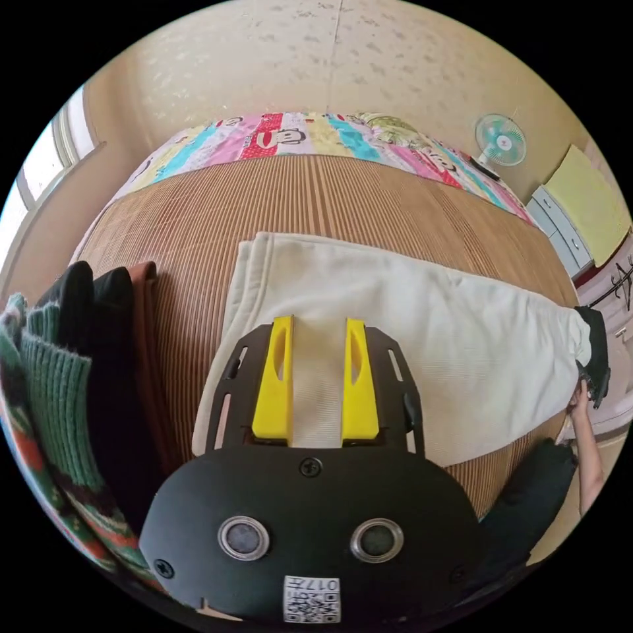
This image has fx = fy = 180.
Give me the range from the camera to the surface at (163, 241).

25.2 cm

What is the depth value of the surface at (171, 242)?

25.1 cm

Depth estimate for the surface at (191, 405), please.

17.1 cm

